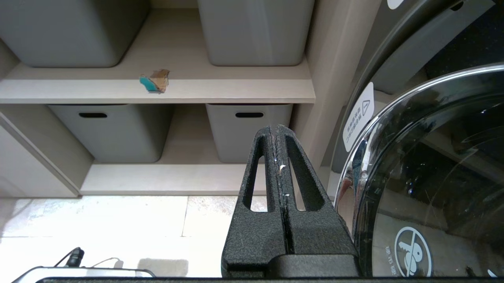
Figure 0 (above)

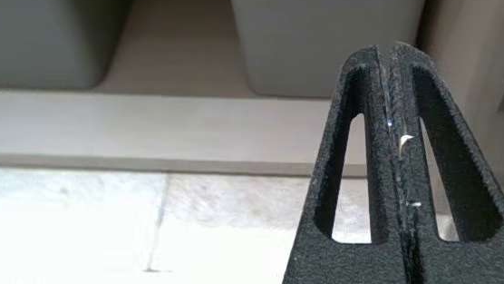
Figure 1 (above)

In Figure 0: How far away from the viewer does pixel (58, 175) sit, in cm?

76.2

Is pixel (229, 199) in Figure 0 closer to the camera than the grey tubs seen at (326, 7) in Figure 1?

No.

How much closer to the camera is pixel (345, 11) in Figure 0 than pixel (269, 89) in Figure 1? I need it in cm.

48.9

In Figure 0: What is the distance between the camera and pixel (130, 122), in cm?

74.8

